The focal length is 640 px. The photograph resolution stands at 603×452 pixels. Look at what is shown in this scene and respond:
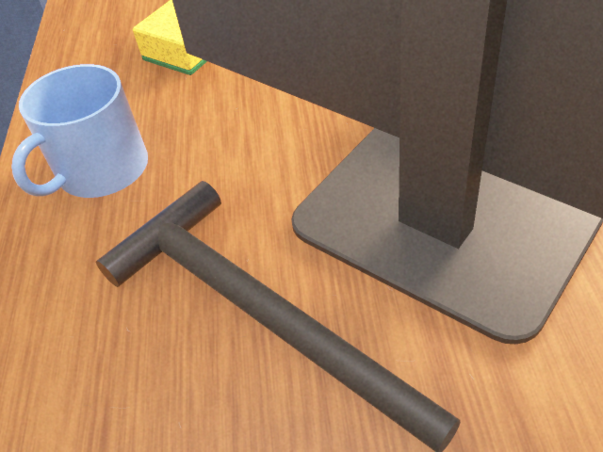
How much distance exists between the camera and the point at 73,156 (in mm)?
557

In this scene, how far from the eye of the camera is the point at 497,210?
1.709 feet

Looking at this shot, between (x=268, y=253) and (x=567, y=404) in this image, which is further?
(x=268, y=253)

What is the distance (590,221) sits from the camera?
50.3 cm

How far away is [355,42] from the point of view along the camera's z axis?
461 millimetres

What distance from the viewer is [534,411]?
1.362 ft

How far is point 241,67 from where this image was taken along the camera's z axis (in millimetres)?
566

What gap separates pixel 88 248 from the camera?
0.553 metres

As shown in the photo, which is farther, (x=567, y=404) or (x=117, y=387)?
(x=117, y=387)

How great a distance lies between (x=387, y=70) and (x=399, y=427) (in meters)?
0.247

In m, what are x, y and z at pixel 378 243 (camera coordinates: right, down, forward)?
(0.061, 0.014, 0.511)

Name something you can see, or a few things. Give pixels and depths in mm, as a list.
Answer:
- hammer (275, 314): 459 mm
- mug (83, 144): 549 mm
- monitor (507, 111): 416 mm

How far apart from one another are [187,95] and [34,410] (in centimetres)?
35.4

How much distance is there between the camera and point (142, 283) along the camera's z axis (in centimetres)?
52.1

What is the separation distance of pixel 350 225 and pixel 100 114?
0.740 ft

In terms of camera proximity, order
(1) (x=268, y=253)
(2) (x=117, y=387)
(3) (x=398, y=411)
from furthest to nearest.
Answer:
(1) (x=268, y=253), (2) (x=117, y=387), (3) (x=398, y=411)

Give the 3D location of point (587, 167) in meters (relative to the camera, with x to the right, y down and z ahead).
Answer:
(0.183, -0.038, 0.404)
